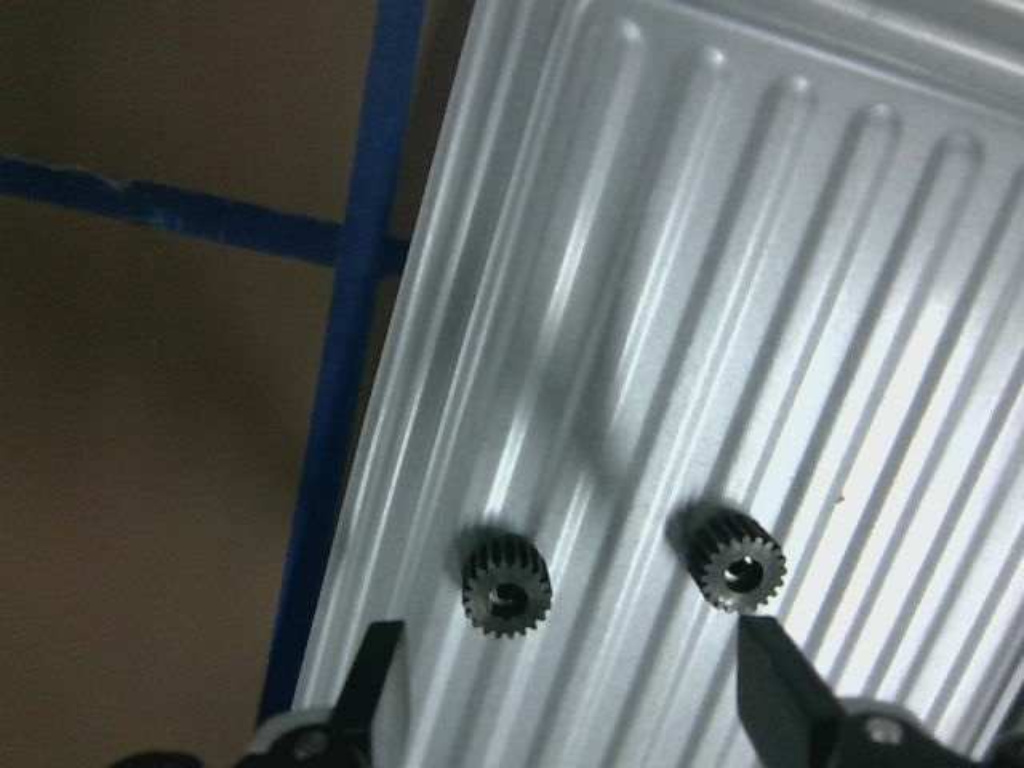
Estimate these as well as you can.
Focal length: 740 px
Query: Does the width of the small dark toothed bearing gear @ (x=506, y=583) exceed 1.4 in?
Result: No
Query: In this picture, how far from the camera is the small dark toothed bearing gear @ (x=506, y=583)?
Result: Approx. 7.0 in
